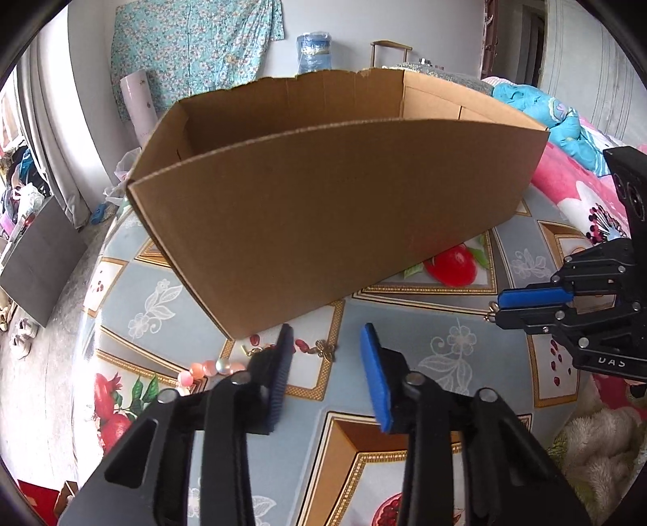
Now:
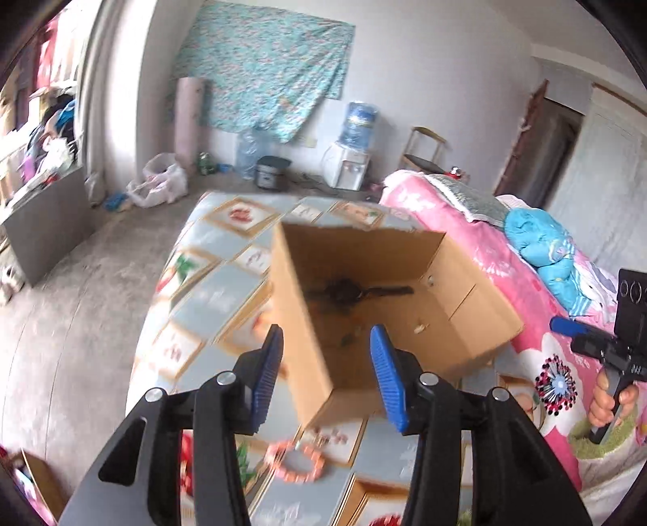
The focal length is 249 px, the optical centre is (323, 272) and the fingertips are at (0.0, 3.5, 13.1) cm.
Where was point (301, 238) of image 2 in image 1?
[211, 109]
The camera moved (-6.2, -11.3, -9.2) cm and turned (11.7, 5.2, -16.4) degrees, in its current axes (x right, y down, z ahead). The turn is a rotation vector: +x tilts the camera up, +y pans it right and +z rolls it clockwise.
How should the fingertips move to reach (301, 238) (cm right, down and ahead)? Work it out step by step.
Match in image 1: (211, 109)
Lens distortion: too large to triangulate
Depth by eye ≈ 31.2 cm
Right of the camera = (x - centre x) × depth / focal length = (301 - 323) × 31.2 / 249 = -2.8 cm
Down from the camera = (y - centre y) × depth / focal length = (238 - 272) × 31.2 / 249 = -4.3 cm
Offset = (right, down, depth) - fingertips = (-2.8, -4.3, 31.2) - (0.0, 3.5, 13.1) = (-2.8, -7.8, 18.1) cm
Between the fingers? no
